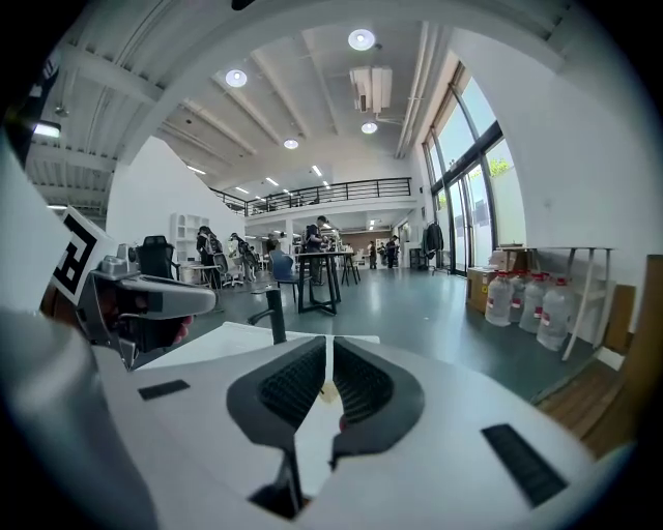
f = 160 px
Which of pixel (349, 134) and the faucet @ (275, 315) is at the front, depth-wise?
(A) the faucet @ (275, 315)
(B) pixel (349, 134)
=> A
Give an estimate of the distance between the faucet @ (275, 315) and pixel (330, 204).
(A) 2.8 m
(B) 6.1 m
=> B
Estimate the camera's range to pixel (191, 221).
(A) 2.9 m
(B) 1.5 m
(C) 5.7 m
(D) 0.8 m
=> A
